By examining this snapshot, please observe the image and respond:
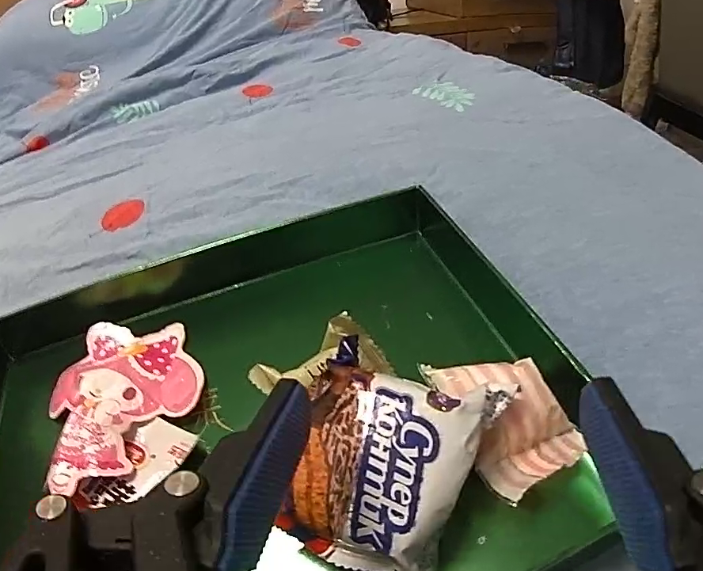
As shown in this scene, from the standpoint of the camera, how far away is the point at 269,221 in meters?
0.334

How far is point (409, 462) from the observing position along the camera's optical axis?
14.1cm

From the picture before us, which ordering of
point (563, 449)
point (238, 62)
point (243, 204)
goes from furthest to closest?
point (238, 62)
point (243, 204)
point (563, 449)

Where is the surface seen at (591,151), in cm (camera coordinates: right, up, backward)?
(19.5, 11.1, -35.6)

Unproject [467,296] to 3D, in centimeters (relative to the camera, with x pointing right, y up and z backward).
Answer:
(6.1, -0.6, -25.5)

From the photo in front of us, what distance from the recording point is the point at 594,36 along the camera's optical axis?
124.3 cm

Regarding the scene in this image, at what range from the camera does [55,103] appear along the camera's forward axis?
789 millimetres

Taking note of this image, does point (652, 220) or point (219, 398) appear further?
point (652, 220)

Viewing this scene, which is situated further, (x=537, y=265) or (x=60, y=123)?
(x=60, y=123)

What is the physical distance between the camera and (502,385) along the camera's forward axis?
167 millimetres

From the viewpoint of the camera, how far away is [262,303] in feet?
0.901

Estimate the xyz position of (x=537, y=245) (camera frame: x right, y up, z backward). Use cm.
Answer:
(10.9, 2.3, -27.3)

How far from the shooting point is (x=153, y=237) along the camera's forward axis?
1.132 ft

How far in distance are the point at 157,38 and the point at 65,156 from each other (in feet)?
1.599

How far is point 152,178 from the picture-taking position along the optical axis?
0.432 m

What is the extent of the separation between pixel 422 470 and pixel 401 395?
25 mm

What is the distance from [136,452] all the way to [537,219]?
266 mm

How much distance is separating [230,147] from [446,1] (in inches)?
52.13

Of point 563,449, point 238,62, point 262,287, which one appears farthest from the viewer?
point 238,62

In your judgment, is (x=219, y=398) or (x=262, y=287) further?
(x=262, y=287)

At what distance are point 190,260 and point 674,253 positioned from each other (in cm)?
29.1

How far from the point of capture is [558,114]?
418 mm

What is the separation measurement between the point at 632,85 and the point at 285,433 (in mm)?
1023
